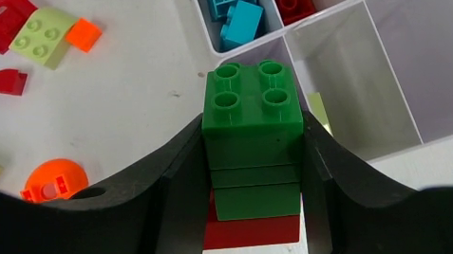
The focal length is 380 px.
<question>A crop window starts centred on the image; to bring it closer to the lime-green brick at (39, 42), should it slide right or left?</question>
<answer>left</answer>
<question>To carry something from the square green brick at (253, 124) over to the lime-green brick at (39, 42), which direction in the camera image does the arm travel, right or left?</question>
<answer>left</answer>
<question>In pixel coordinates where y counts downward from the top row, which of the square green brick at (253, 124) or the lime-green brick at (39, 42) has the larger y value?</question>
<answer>the square green brick</answer>
